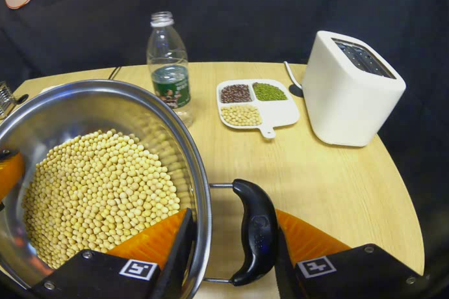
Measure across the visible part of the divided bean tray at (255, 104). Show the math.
Real span ~ 15.4 cm
Edge pixels: (218, 111), (297, 107)
Span in the image = sqrt((297 - 218)**2 + (111 - 107)**2) = 79 px
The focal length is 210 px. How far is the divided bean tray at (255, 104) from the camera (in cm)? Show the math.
Distance = focal length * real span / span in the image = 210 * 15.4 / 79 = 40.9 cm
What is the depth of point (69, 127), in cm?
19.4
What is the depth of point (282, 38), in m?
0.57
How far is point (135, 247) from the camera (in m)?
0.08
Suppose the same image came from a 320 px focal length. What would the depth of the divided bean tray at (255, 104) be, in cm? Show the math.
Distance = focal length * real span / span in the image = 320 * 15.4 / 79 = 62.4 cm
